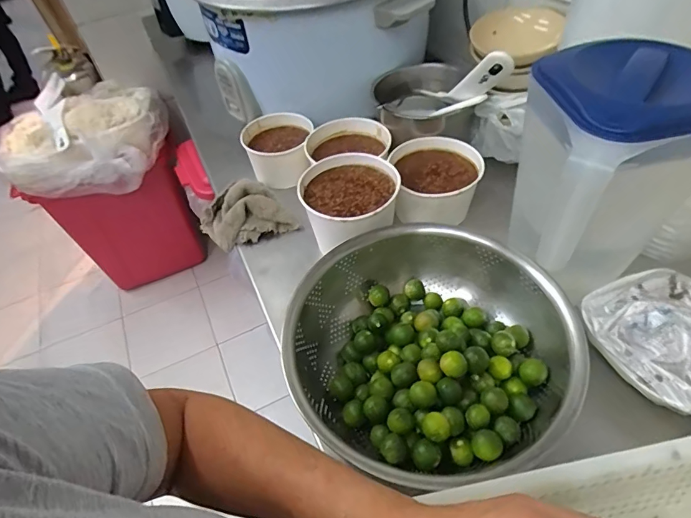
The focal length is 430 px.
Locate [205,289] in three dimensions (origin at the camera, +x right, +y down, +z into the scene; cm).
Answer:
(-59.6, 13.1, 184.2)

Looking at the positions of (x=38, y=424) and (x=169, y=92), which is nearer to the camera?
(x=38, y=424)

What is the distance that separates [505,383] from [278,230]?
0.401 metres

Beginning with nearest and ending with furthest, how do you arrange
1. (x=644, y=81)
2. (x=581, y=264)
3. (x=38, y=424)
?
(x=38, y=424), (x=644, y=81), (x=581, y=264)

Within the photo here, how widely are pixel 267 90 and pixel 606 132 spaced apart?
742 millimetres

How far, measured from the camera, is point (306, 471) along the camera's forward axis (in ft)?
0.999

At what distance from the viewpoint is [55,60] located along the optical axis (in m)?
1.504

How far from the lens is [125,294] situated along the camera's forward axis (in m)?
1.864

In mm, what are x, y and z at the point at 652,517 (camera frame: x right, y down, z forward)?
(277, 233, 390)

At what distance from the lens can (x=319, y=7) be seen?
0.656 metres

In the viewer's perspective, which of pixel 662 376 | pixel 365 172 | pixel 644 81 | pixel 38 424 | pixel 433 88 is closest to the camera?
pixel 38 424

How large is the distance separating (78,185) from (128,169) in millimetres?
168

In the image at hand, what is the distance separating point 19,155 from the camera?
1.295 meters

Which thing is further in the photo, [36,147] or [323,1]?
[36,147]

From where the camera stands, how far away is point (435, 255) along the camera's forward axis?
1.836 ft

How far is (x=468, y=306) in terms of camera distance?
1.772 feet

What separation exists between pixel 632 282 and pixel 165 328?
168.3 cm

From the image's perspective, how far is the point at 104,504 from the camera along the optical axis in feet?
0.667

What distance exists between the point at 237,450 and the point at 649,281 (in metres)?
0.483

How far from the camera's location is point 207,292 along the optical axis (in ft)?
6.027

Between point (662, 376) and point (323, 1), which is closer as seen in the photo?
point (662, 376)

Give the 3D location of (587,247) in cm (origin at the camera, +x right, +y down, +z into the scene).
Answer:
(24.7, -1.2, 44.2)

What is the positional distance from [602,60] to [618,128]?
91 millimetres
